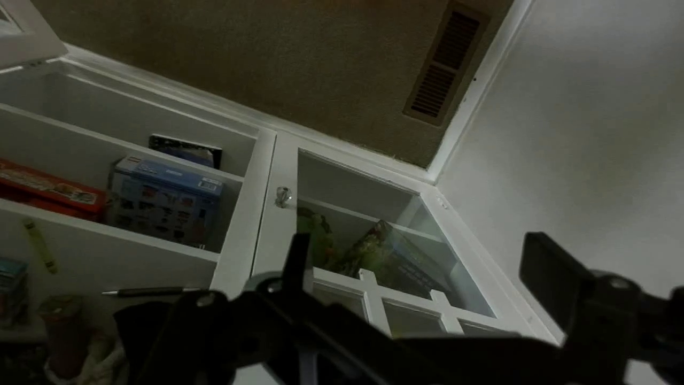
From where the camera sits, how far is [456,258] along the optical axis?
0.862 metres

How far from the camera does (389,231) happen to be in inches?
32.77

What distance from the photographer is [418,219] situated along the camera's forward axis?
1085 mm

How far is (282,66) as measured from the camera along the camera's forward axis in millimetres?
1095

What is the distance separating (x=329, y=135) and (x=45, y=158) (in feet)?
2.290

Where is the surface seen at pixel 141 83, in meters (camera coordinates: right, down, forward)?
(-0.519, -0.285, 1.006)

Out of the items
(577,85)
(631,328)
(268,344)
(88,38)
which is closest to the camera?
(631,328)

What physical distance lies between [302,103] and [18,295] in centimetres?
80.4

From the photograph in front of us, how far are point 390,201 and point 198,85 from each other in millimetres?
634

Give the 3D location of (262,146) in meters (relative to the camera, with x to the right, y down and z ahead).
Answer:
(-0.200, -0.118, 0.954)

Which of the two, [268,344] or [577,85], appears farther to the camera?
[577,85]

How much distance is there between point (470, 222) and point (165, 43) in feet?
3.054

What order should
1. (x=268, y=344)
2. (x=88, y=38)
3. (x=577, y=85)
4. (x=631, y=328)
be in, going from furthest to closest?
(x=88, y=38) → (x=577, y=85) → (x=268, y=344) → (x=631, y=328)

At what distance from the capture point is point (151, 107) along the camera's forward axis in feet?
3.255

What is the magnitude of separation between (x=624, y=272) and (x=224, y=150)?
913mm

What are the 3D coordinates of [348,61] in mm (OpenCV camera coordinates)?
(10, -373, 1101)

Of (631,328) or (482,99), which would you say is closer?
(631,328)

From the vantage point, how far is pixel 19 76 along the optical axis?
81.5cm

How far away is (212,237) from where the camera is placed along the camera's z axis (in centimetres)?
80.4

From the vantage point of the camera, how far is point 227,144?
1055mm

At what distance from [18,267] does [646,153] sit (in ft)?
2.994

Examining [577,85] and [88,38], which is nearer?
[577,85]

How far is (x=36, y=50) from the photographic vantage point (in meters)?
0.873
